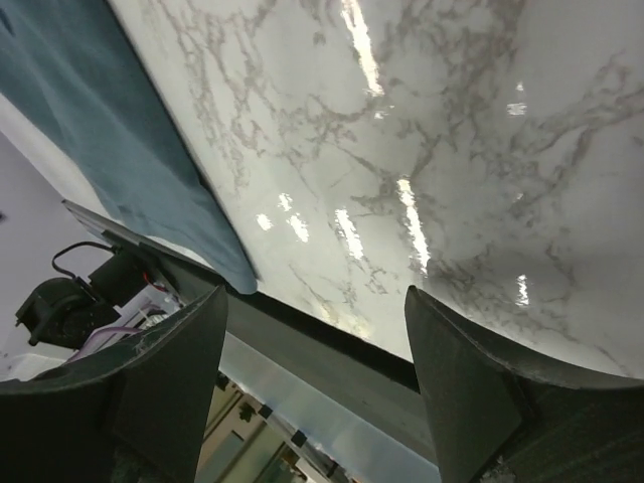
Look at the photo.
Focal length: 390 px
**Question:** does pixel [115, 41] exceed 10 cm in distance from the camera
**Answer:** Yes.

**Question:** does pixel [601, 296] exceed 4.4 cm in distance from the camera
**Answer:** Yes.

**Question:** does pixel [242, 36] exceed 20 cm in distance from the camera
**Answer:** No.

**Question:** does pixel [304, 143] exceed 7.3 cm in distance from the camera
**Answer:** Yes.

